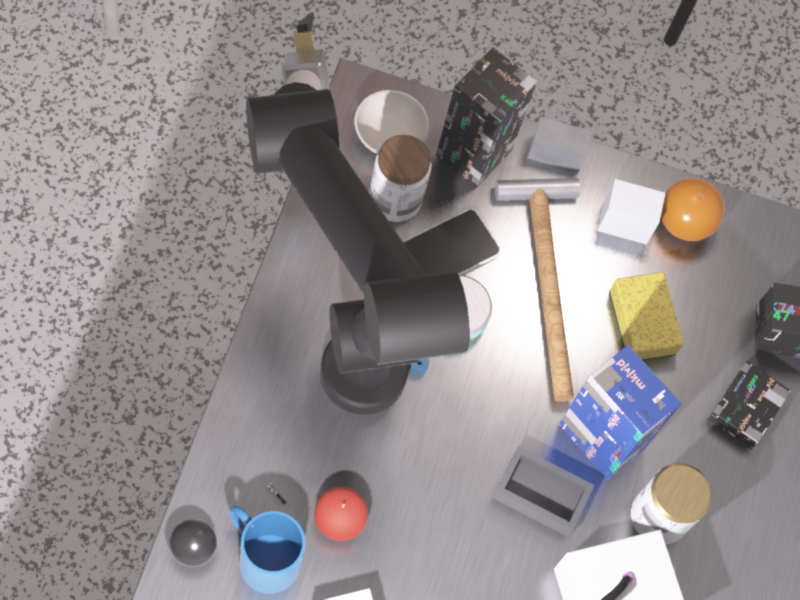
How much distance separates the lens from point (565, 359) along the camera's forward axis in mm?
2103

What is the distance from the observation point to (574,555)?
6.373 ft

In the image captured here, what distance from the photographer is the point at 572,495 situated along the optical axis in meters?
2.06

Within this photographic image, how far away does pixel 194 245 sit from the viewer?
3.10 m

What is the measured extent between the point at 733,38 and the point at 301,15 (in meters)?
0.89

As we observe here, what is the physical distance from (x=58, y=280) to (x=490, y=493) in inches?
49.94

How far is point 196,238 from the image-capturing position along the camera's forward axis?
3.10 metres

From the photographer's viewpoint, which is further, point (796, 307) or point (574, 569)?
point (796, 307)

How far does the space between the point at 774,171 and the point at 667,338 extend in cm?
128.5

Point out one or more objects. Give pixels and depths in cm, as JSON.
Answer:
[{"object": "can", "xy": [672, 502], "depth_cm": 195.5}, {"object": "box", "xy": [618, 411], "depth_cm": 192.1}]

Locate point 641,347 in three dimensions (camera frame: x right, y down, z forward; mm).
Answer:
(306, 60, 2103)

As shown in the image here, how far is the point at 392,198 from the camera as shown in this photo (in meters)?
2.11

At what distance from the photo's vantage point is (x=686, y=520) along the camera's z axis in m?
1.95

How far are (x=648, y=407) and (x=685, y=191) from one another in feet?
1.20

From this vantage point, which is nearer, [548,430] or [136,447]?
[548,430]

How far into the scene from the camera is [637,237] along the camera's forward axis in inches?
86.36

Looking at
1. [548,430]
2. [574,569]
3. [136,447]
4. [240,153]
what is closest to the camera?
[574,569]

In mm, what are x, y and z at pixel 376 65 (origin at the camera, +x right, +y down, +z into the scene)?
(-47, -465, 3289)
